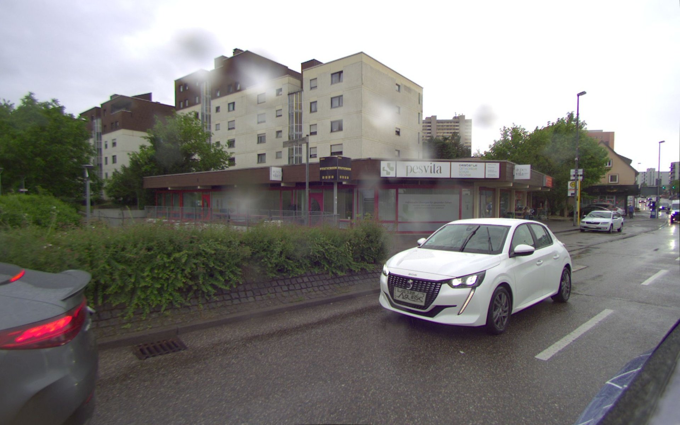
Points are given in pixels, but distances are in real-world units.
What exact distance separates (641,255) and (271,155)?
4167 centimetres

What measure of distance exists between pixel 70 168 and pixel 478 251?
43.3 meters

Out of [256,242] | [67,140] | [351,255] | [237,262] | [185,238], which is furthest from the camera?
[67,140]

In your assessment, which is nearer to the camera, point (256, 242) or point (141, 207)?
point (256, 242)

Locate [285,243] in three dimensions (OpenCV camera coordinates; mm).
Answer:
(-885, 600, 6281)

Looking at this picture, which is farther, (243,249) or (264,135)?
(264,135)

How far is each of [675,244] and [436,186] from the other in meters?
11.0

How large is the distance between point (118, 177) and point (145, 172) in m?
22.0

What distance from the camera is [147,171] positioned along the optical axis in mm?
35778

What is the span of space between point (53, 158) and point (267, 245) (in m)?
38.1

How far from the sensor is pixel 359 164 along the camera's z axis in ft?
62.3

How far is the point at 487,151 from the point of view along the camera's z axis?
4504cm

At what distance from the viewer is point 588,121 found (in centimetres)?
4341

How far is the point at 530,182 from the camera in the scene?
81.2 ft

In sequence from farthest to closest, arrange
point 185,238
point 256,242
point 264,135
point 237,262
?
point 264,135
point 256,242
point 237,262
point 185,238

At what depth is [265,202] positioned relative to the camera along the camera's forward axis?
26.1 meters

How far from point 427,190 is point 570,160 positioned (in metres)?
31.4

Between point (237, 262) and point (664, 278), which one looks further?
point (664, 278)

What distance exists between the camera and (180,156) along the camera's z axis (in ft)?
124

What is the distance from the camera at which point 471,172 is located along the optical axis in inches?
748

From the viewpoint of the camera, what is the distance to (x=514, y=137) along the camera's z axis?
41219 mm

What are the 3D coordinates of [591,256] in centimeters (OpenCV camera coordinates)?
(867, 158, 1191)

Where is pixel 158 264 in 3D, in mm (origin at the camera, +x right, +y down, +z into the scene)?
(-2452, 742, 4861)
